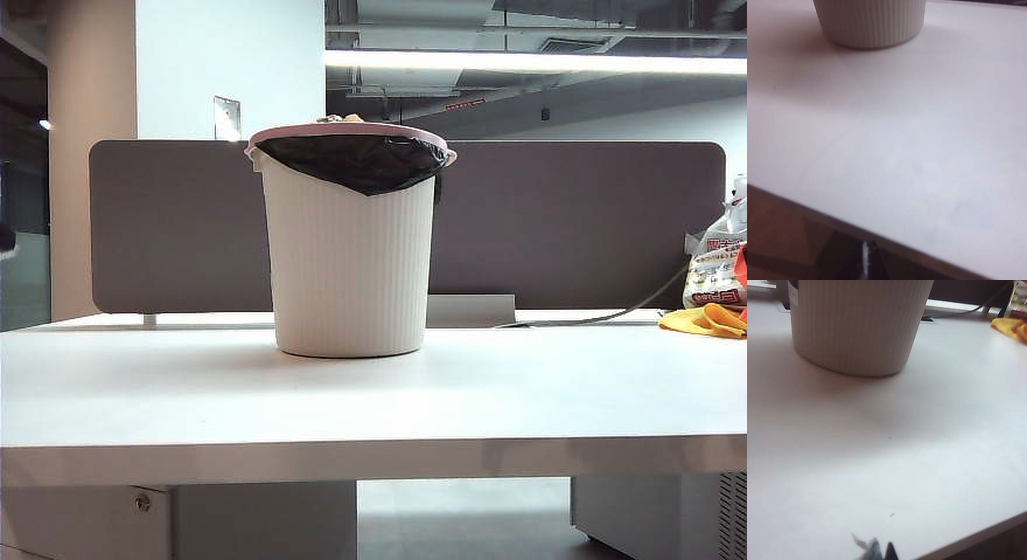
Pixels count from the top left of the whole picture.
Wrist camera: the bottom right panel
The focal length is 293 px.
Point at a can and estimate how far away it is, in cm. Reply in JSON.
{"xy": [855, 325], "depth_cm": 39.1}
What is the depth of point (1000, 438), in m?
0.405
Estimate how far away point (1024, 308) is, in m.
0.874
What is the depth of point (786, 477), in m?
0.267
